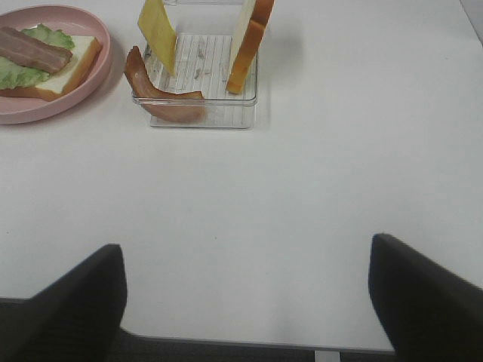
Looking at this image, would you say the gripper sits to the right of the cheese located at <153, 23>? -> yes
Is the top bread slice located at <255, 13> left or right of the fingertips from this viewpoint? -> right
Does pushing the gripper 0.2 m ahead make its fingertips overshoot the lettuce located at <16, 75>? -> no
